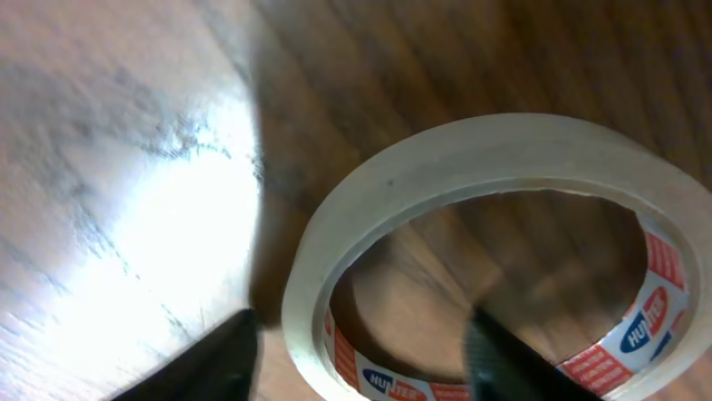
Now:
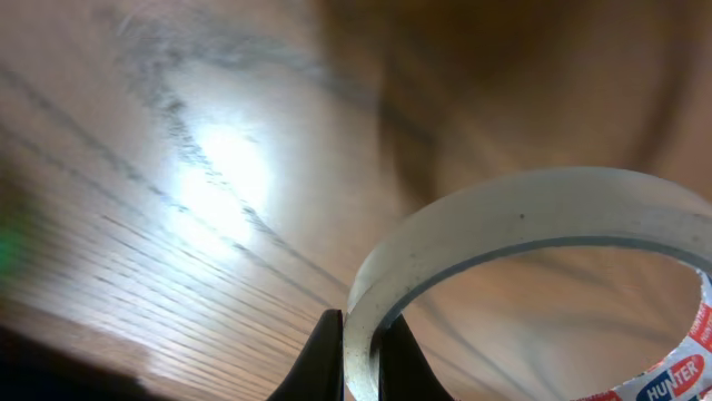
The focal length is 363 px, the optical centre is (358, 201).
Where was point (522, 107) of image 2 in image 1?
[580, 281]
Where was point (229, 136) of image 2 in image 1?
[157, 238]
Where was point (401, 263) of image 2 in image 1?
moved
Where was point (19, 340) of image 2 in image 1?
out of view
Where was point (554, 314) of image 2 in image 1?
out of view
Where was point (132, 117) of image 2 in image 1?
[19, 189]
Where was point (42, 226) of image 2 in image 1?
out of view
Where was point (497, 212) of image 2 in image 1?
moved
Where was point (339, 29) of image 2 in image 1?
[336, 138]
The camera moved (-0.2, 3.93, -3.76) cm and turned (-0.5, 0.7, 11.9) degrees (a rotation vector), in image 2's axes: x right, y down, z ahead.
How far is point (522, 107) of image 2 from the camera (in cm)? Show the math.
Same point in image 1: (580, 281)
Lens distortion: small
Without the rotation = (580, 281) rotated by (0.5, -0.7, -11.9) degrees = (585, 231)
Shift in y = 231 - 107 = 124 px
Pixels from centre = 231 - 201 = 30 px
Depth = (focal length · move down - pixels from centre · move ahead) / shift = (363 · 3.93 - 30 · (-3.76)) / 124 = (1426.59 - (-112.8)) / 124 = 1539.39 / 124 = 12.4 cm
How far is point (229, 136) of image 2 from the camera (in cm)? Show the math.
Same point in image 1: (157, 238)
Lens distortion: small
Without the rotation = (157, 238) rotated by (0.5, -0.7, -11.9) degrees = (163, 276)
Shift in y = 276 - 136 = 140 px
Pixels from centre = 276 - 201 = 75 px
Depth = (focal length · move down - pixels from centre · move ahead) / shift = (363 · 3.93 - 75 · (-3.76)) / 140 = (1426.59 - (-282)) / 140 = 1708.59 / 140 = 12.2 cm
